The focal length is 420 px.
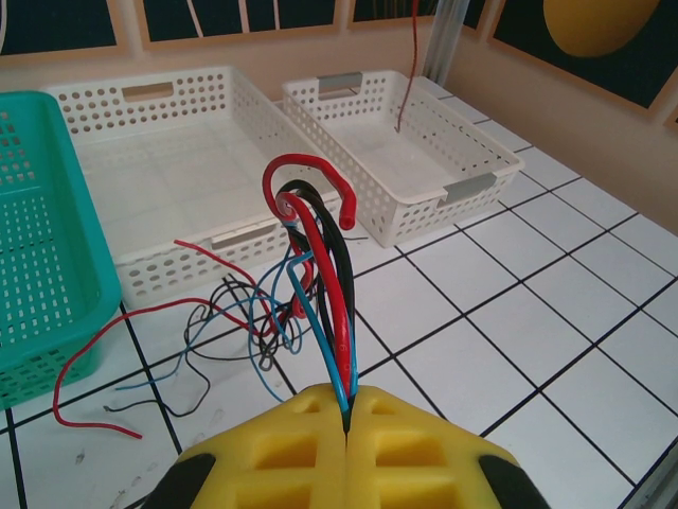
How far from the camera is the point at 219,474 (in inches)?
2.35

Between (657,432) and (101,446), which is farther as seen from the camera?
(657,432)

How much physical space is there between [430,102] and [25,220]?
551 millimetres

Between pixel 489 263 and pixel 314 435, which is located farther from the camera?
pixel 489 263

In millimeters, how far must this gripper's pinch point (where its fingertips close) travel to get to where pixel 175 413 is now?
293

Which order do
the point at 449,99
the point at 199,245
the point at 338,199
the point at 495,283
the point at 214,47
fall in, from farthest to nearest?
the point at 449,99 > the point at 214,47 > the point at 495,283 > the point at 338,199 > the point at 199,245

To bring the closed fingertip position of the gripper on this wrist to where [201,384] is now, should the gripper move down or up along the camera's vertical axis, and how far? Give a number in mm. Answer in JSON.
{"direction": "down", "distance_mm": 75}

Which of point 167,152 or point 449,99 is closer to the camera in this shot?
point 167,152

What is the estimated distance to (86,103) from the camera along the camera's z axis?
1.771 feet

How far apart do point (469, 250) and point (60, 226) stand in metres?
0.475

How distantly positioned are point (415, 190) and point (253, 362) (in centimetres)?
34.2

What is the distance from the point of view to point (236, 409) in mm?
347

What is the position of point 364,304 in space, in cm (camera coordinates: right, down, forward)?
(2.9, 5.0, 44.1)

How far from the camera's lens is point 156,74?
56.9cm

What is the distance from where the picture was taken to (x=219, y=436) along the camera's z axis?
71 millimetres

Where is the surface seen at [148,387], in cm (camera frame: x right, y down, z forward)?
(-15.8, 11.0, 35.0)

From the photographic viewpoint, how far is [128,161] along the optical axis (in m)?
0.553

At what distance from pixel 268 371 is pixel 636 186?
0.662 meters

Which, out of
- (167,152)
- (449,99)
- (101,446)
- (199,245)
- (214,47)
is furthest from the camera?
(449,99)

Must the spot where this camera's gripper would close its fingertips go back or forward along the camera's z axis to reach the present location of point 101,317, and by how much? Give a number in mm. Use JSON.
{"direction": "forward", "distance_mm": 179}

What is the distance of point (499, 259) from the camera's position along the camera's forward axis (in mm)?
517

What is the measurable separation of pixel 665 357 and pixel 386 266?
31.1cm

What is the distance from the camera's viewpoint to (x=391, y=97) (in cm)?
69.8

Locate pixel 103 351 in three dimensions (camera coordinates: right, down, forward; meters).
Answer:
(-0.206, 0.083, 0.367)

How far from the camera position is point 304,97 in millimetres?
619

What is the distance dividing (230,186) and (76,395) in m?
0.301

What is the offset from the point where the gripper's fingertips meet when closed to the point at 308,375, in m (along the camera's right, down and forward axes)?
(-0.027, 0.073, 0.282)
